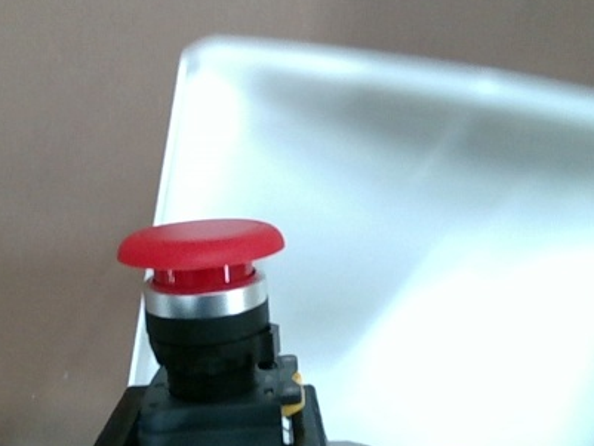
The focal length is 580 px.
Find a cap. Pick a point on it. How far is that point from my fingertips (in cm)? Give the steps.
Where the fingertips would meet: pixel (219, 414), depth: about 16.4 cm
Cap: pixel (200, 246), depth: about 13.0 cm
Forward = object depth - fingertip depth = 13.0 - 16.4 = -3.4 cm
Right of the fingertips: about -0.2 cm
Down from the fingertips: about -5.0 cm
Straight-line distance = sqrt(forward^2 + right^2 + down^2) = sqrt((-3.4)^2 + (-0.2)^2 + (-5.0)^2) = 6.0 cm
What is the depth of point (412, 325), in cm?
31.4
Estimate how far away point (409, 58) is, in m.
0.33
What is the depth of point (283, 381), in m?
0.14
